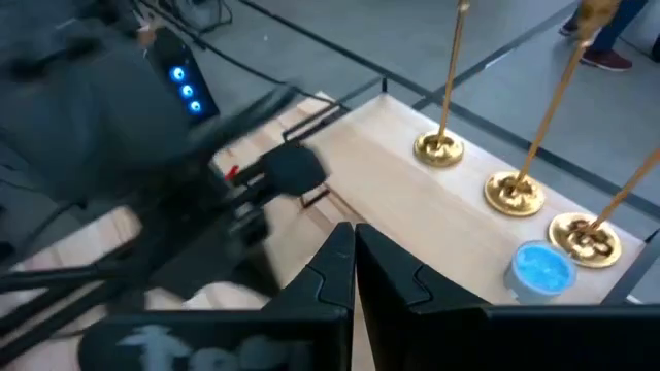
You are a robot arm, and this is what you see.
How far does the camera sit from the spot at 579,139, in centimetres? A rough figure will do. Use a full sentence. From the viewpoint of this photo, the spot at 579,139 is 176 cm away.
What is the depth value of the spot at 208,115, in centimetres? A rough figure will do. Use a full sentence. The spot at 208,115 lies at roughly 223 cm from the camera.
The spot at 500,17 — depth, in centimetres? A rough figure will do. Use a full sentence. The distance from the camera to the spot at 500,17 is 269 cm.
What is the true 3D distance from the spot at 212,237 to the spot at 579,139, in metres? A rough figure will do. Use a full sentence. The spot at 579,139 lies at a distance from the spot at 212,237 of about 2.12 m.
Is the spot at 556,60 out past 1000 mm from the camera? Yes
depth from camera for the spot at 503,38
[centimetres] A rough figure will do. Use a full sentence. In camera coordinates, the spot at 503,38 has a depth of 248 cm.
